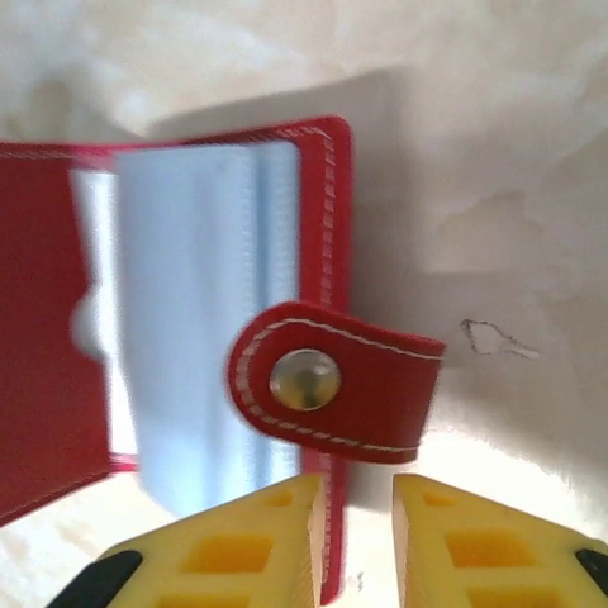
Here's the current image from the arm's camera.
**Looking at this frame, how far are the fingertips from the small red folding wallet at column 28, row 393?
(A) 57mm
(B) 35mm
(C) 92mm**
(C) 92mm

